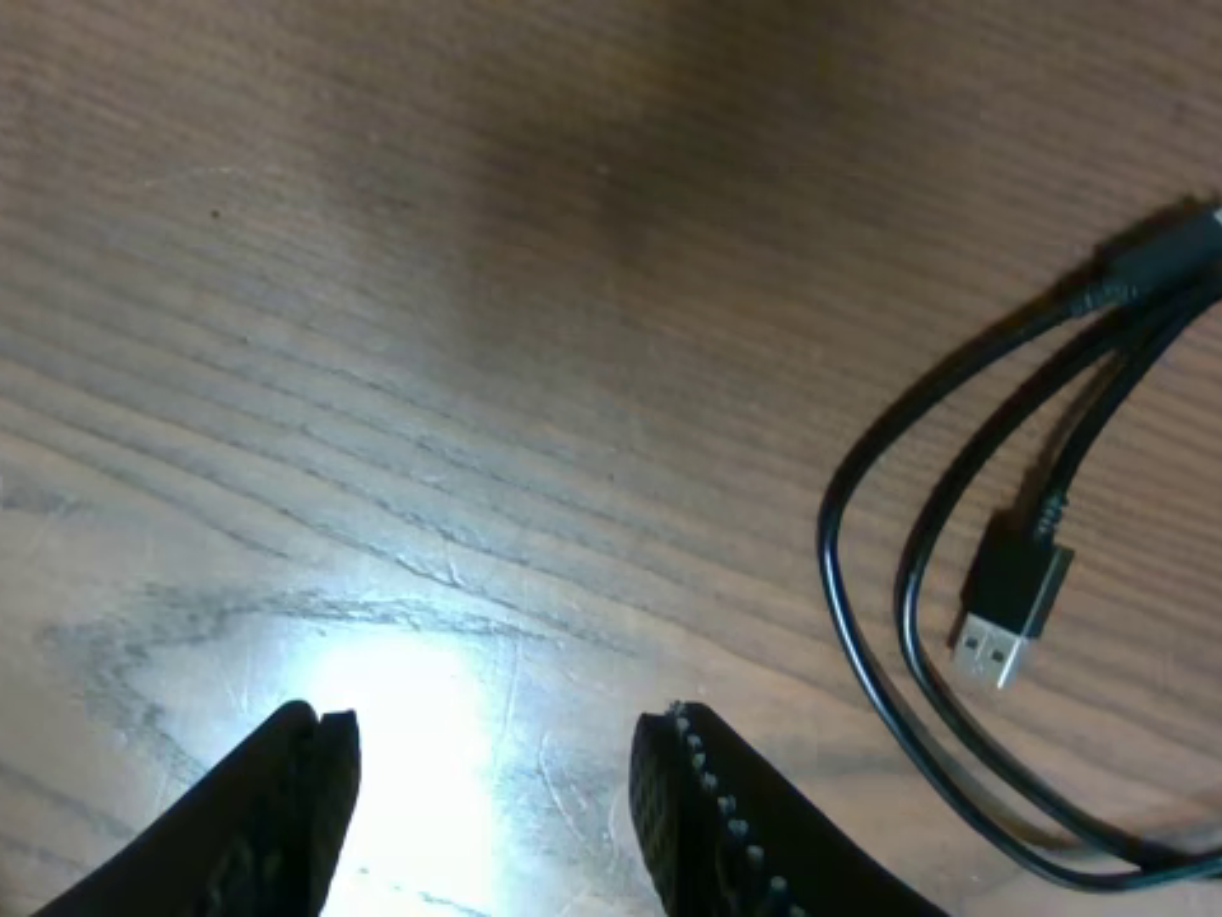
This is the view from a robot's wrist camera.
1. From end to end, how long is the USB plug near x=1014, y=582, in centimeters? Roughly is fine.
4cm
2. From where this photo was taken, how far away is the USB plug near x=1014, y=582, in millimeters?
182mm
